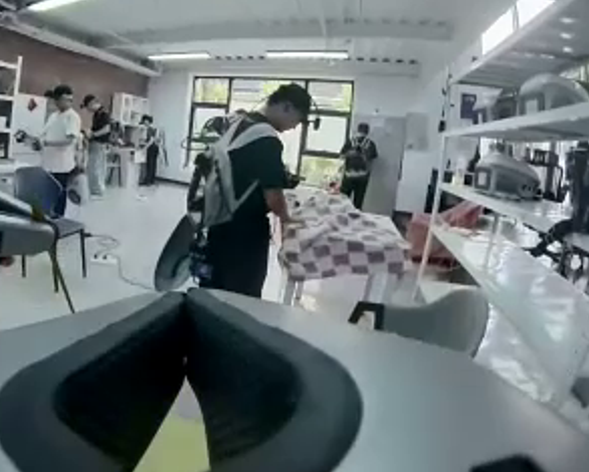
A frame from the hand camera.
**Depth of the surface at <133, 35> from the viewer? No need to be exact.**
Approx. 364 cm.

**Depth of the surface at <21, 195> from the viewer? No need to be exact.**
Approx. 159 cm.

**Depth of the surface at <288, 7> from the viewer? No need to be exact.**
Approx. 314 cm.

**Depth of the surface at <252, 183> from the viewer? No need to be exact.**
Approx. 137 cm.

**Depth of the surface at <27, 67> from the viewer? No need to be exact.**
Approx. 280 cm.

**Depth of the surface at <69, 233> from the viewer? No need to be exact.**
Approx. 184 cm.

